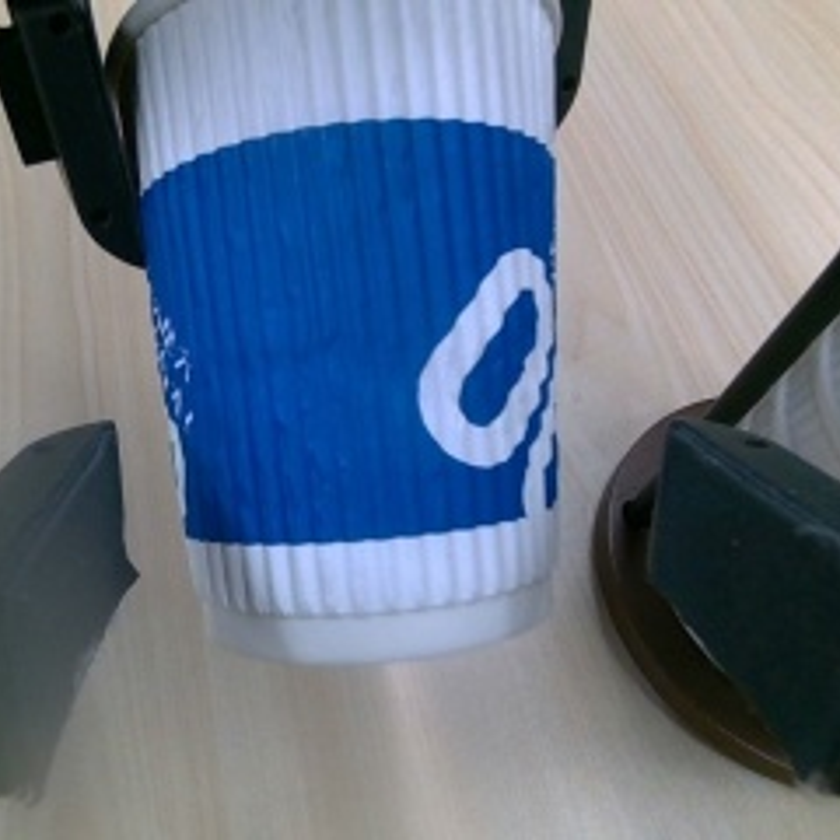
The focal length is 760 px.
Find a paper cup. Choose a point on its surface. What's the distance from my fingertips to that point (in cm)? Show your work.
Where the fingertips would meet: at (381, 463), depth: about 11.2 cm
Paper cup: at (344, 117), depth: about 7.7 cm
Ahead = object depth - fingertip depth = 7.7 - 11.2 = -3.5 cm
Right of the fingertips: about -0.6 cm
Down from the fingertips: about -3.7 cm
Distance = sqrt(ahead^2 + right^2 + down^2) = sqrt((-3.5)^2 + (-0.6)^2 + (-3.7)^2) = 5.1 cm
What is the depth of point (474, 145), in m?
0.080
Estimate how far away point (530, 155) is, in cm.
8.5
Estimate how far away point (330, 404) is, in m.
0.080
